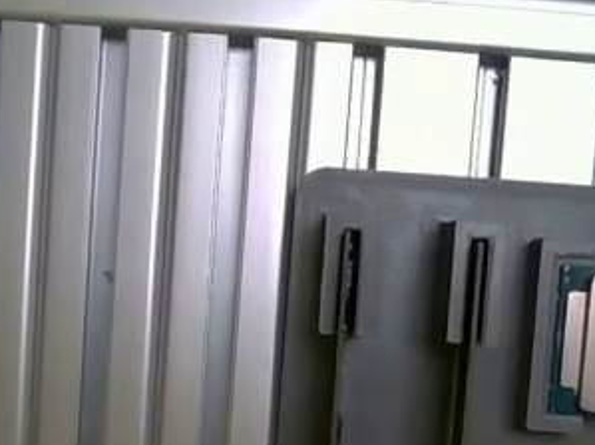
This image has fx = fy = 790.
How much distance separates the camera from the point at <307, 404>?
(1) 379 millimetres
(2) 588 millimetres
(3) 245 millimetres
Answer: (3) 245 millimetres
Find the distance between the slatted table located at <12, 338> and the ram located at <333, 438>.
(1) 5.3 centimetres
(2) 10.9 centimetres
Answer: (2) 10.9 centimetres
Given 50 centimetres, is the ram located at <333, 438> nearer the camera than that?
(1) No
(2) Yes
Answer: (2) Yes
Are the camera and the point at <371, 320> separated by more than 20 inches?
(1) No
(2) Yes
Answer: (1) No
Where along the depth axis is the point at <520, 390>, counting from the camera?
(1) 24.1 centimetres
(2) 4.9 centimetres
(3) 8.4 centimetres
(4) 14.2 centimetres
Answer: (1) 24.1 centimetres
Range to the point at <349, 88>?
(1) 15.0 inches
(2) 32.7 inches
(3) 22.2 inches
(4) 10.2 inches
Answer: (4) 10.2 inches
